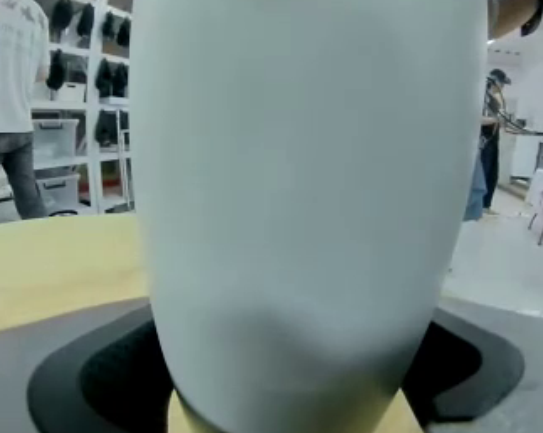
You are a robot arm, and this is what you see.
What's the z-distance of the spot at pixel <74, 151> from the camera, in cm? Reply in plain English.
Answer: The spot at pixel <74, 151> is at a depth of 164.6 centimeters.
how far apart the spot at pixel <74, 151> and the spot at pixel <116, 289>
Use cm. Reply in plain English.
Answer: The distance separating the spot at pixel <74, 151> and the spot at pixel <116, 289> is roughly 203.8 centimeters.
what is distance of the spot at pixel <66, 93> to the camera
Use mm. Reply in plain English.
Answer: The range from the camera to the spot at pixel <66, 93> is 1467 millimeters.
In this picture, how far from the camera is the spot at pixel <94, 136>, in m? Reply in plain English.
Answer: The spot at pixel <94, 136> lies at roughly 1.784 meters from the camera.
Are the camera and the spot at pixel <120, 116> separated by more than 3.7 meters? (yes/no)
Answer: No.
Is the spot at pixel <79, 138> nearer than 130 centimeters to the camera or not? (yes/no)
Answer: No.
